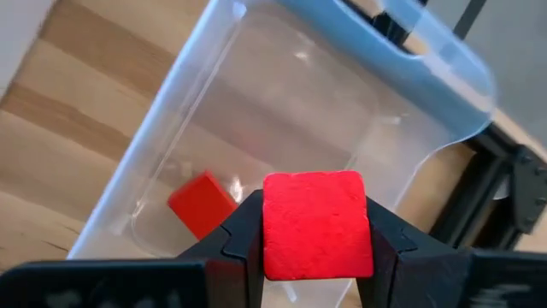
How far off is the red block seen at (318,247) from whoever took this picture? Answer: The red block seen at (318,247) sits about 0.08 meters away.
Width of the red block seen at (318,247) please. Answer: It's about 0.03 meters across.
